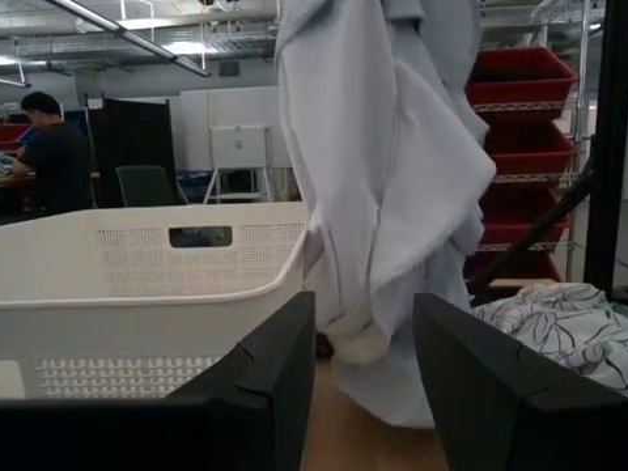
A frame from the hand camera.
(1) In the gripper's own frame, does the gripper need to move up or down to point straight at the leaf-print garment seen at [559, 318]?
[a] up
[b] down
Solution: b
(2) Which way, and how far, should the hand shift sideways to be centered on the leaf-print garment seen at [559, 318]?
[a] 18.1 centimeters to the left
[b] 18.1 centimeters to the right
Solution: b
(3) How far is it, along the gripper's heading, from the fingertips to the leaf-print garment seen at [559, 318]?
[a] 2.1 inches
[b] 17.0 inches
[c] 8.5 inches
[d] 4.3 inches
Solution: c
